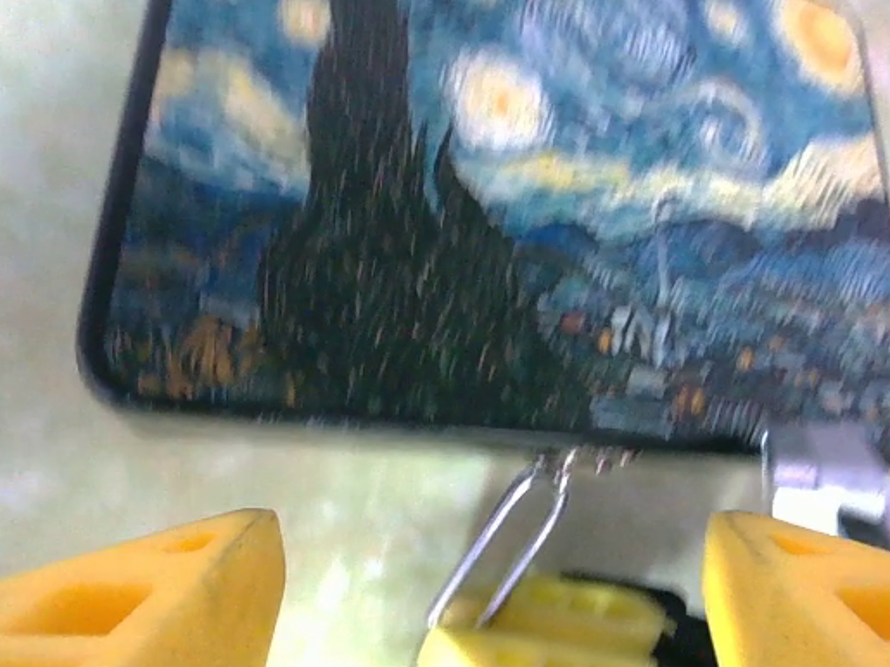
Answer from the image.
1. For alignment with the metal hasp at (x=823, y=467), what lateral step should the arm take?
[A] left 0.073 meters [B] right 0.073 meters
[B] right 0.073 meters
2. if the hand moves 0.02 meters straight ahead, does it still fall short of the metal hasp at (x=823, y=467)
[A] No [B] Yes
[B] Yes
